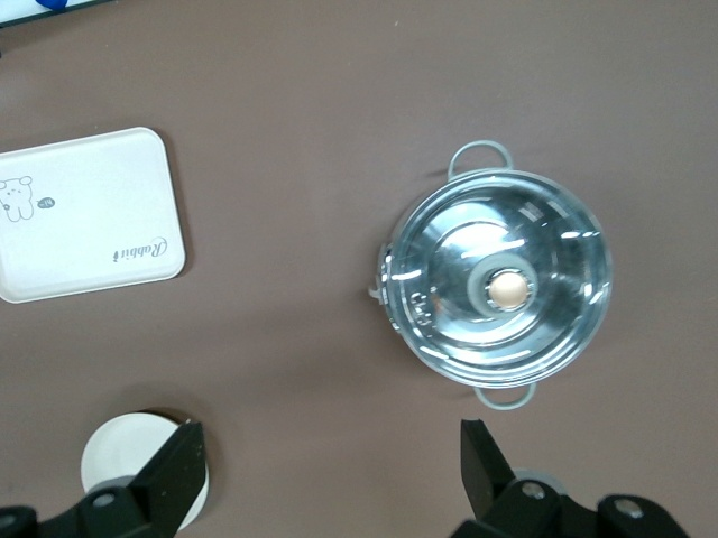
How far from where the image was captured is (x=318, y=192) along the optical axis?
61.3cm

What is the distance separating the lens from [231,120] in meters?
0.613

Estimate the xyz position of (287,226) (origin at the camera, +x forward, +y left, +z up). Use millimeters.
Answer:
(621, 106, 63)

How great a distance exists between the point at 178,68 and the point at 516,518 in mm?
686

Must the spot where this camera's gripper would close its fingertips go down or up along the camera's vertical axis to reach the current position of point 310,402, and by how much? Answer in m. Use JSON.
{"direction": "down", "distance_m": 0.137}

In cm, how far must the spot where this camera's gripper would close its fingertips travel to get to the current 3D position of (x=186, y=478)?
5.3

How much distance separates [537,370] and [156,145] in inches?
23.20

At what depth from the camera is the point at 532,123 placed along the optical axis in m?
0.581

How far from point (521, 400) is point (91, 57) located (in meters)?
0.747

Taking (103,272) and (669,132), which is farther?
(103,272)

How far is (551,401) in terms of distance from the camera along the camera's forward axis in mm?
615

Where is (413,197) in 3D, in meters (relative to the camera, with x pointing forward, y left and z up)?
(0.603, -0.072, 0.101)

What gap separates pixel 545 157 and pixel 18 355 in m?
0.844

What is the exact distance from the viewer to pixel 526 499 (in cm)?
10.0

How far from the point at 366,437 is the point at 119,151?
553mm

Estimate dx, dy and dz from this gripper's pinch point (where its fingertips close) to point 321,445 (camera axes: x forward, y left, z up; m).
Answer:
(0.486, 0.050, -0.203)

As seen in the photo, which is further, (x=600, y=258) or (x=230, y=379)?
(x=230, y=379)

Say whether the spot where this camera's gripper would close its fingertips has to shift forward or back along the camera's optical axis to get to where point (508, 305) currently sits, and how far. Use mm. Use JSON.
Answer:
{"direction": "forward", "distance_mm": 259}

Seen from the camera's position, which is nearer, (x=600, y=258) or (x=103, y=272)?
(x=600, y=258)

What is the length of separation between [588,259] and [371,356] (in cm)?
31.3

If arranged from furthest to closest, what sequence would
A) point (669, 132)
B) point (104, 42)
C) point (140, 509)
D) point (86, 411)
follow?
point (86, 411) → point (104, 42) → point (669, 132) → point (140, 509)

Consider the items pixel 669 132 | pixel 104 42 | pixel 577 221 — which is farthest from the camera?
pixel 104 42

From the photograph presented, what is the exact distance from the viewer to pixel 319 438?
0.649 metres

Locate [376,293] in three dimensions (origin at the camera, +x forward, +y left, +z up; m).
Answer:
(0.521, -0.018, -0.027)

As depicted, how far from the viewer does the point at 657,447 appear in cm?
60.9

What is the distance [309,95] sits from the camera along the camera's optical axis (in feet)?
1.972

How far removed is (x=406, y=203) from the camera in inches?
23.81
